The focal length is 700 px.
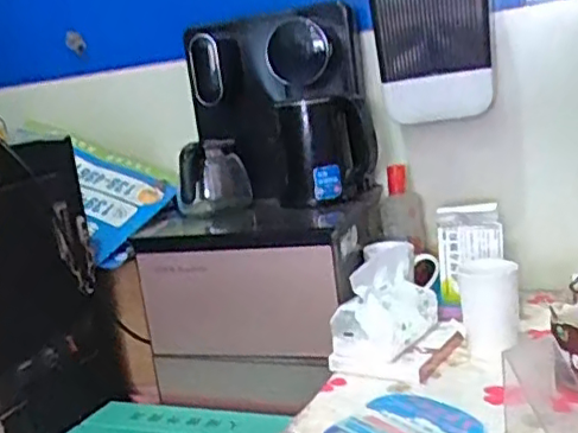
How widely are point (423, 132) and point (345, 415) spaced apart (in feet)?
1.537

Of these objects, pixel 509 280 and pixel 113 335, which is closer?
pixel 509 280

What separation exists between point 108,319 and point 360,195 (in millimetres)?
449

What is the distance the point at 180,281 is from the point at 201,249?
62mm

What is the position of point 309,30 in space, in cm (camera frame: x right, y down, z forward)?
(3.0, -28.2, 106.9)

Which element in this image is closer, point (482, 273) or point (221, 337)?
point (482, 273)

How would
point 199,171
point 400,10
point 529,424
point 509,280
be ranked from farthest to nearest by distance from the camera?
1. point 199,171
2. point 400,10
3. point 509,280
4. point 529,424

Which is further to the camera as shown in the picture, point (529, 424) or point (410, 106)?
point (410, 106)

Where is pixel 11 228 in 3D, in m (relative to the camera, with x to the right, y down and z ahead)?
(-0.370, 0.016, 0.925)

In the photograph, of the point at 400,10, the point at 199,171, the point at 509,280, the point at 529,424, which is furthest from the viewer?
the point at 199,171

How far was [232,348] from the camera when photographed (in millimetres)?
1016

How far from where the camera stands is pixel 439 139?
3.571 feet

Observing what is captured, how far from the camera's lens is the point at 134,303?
1144mm

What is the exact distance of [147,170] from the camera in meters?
1.327

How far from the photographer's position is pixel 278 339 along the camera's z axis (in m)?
0.988

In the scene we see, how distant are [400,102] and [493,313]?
330mm

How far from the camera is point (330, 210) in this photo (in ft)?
3.548

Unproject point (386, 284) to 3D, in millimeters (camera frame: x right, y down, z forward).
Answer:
(131, 91, 946)

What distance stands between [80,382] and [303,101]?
53.2 cm

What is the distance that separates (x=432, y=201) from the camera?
3.789 feet

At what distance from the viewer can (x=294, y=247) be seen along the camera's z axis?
935 millimetres

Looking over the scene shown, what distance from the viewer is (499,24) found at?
41.98 inches

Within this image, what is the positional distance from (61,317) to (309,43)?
1.821 ft
